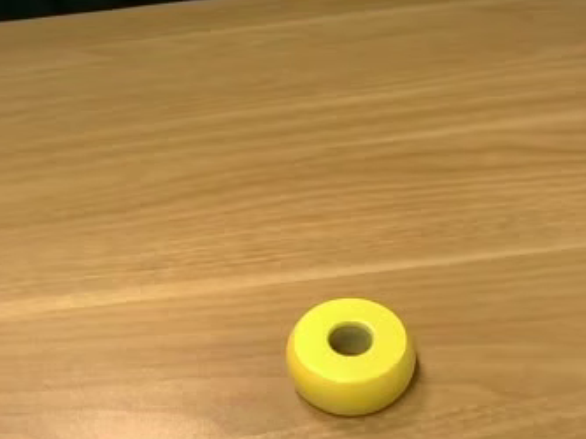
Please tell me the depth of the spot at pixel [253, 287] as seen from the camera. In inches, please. Its depth is about 12.2 in.
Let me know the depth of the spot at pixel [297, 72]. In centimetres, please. Roughly 47.4 cm from the viewpoint.
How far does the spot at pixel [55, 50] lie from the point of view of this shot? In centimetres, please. Depth: 53.0 cm.
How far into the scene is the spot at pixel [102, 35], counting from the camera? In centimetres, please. Somewhere near 54.6 cm.
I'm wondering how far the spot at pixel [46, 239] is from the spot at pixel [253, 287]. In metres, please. Looks like 0.115 m.
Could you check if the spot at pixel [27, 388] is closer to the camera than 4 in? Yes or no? no
